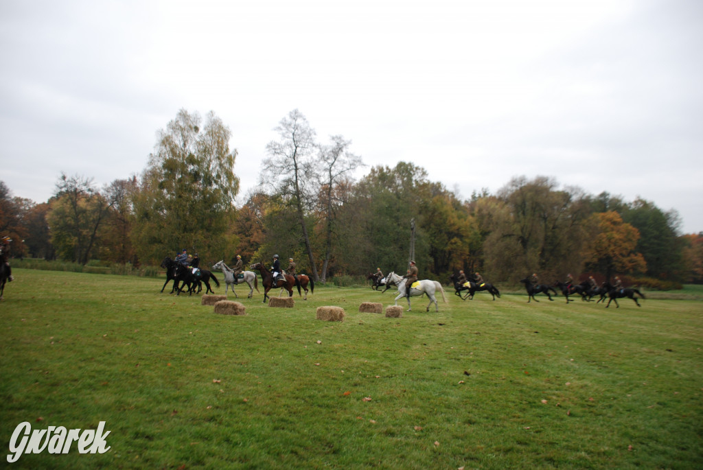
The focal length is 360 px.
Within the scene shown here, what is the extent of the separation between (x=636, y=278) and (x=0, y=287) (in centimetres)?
7549

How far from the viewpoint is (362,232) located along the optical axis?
43.3m

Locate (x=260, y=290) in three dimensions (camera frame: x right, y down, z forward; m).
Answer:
(-6.70, 4.09, 26.27)

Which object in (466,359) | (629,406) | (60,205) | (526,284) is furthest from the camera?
(60,205)

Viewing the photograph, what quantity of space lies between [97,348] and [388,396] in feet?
19.3

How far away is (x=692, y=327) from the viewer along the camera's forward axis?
51.3ft

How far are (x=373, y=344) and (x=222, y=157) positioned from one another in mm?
37359

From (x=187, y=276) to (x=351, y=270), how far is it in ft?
86.5

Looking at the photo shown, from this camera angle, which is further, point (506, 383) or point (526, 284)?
point (526, 284)

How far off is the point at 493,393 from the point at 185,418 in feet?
17.2

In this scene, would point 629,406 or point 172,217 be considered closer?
point 629,406

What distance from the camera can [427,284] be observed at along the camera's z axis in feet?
56.3

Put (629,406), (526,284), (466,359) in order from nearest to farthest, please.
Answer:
(629,406) → (466,359) → (526,284)

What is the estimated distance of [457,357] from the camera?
9008mm

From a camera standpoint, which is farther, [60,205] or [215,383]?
[60,205]

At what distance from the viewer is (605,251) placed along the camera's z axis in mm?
59625

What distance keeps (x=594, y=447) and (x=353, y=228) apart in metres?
34.8

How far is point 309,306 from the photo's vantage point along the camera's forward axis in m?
17.0

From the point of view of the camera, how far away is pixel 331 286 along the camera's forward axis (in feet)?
122

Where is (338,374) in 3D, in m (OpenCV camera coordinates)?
(-0.26, 2.83, 7.25)

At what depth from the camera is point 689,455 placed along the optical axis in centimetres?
462

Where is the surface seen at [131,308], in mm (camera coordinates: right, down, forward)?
(-7787, 2600, 12625)

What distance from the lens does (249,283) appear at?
19953 millimetres
